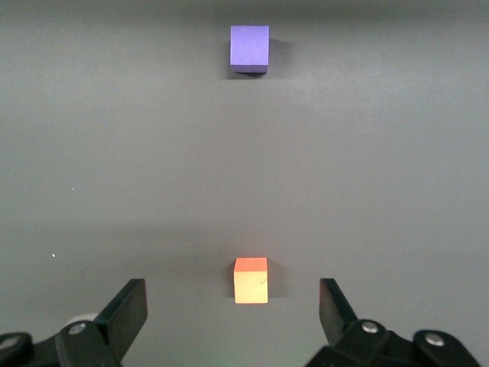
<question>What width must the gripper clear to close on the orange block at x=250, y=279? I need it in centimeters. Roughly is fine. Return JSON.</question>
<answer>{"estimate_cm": 6}</answer>
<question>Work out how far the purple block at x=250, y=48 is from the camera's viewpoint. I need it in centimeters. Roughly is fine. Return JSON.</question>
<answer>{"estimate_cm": 48}</answer>
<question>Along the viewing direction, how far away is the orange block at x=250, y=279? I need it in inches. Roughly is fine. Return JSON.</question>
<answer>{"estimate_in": 21}</answer>
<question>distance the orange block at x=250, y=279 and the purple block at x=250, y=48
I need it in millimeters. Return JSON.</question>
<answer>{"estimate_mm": 395}</answer>
